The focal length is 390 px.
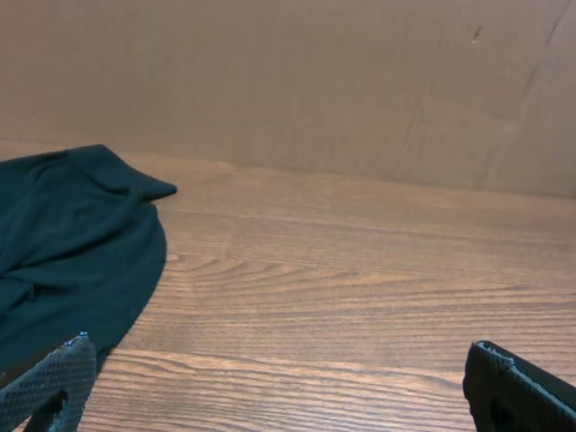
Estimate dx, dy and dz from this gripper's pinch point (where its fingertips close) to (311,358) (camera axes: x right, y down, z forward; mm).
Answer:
(20, 77, 209)

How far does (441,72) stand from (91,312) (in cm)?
51.4

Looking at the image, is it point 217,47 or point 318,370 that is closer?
point 318,370

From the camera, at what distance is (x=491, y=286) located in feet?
1.36

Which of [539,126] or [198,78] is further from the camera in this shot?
[539,126]

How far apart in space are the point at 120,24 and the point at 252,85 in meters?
0.19

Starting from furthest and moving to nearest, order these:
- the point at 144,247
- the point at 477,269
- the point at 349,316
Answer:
1. the point at 477,269
2. the point at 144,247
3. the point at 349,316

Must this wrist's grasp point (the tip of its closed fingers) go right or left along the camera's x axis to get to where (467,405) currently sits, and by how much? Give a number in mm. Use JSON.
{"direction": "right", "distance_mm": 133}

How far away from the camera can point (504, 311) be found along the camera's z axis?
38.1 cm

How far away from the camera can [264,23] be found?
19.75 inches

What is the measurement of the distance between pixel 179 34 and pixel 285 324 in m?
0.40

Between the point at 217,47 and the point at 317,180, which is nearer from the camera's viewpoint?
the point at 217,47

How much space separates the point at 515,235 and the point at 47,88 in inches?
26.82

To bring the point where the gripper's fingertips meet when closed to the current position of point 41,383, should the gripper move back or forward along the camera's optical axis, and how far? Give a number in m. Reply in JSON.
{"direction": "back", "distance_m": 0.021}

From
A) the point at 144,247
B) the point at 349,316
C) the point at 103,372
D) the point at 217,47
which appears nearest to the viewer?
the point at 103,372

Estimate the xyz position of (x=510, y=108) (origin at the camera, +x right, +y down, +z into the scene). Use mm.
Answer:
(325, -157, 569)

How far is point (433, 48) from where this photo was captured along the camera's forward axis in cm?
52.0

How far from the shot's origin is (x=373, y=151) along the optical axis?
0.60 m

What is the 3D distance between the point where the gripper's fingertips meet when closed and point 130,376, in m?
0.22

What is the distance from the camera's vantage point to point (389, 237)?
0.48m

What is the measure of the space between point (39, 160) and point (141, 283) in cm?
25.0

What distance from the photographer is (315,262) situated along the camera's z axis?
413 millimetres

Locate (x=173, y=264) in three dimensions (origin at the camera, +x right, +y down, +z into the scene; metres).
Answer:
(-0.113, 0.048, 0.382)

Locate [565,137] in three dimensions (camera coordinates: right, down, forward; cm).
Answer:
(42.4, -12.0, 59.4)

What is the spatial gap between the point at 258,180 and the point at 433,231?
251 mm

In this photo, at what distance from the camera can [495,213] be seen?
1.878ft

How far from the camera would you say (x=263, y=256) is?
1.354 feet
